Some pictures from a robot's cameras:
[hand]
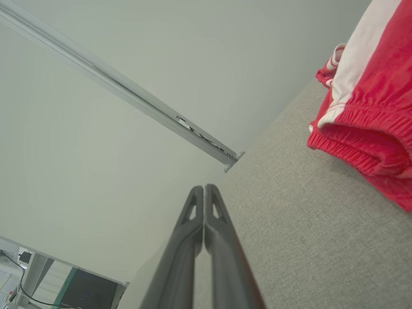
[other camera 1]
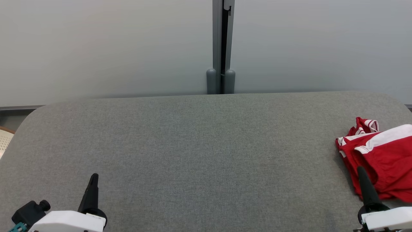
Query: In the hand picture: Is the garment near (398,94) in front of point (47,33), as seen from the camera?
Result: Yes.
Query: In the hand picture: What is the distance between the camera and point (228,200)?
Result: ~15.3in.
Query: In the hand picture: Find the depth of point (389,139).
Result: ~5.9in.
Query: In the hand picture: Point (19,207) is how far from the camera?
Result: ~36.7in.
